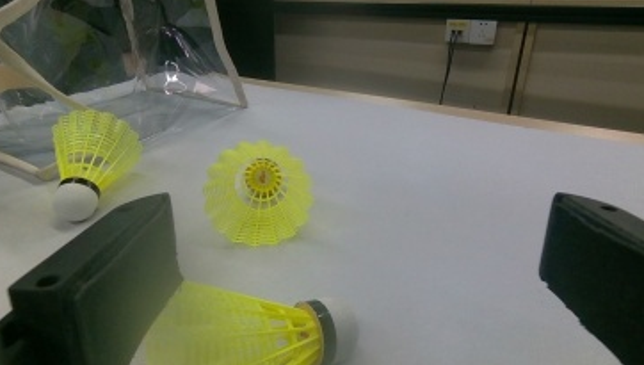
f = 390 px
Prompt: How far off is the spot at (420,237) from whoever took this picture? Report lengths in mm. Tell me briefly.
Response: The camera sees the spot at (420,237) at a depth of 241 mm.

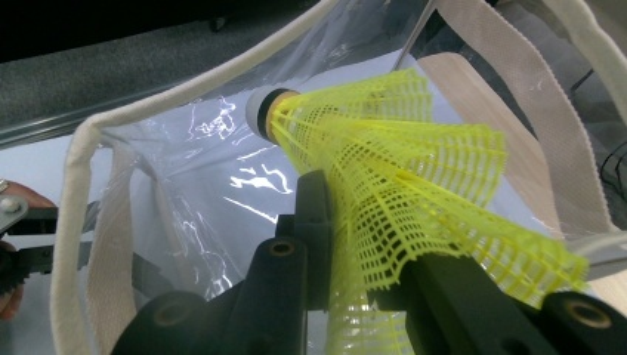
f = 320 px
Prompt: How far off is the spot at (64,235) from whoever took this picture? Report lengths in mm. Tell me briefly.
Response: The camera sees the spot at (64,235) at a depth of 105 mm.

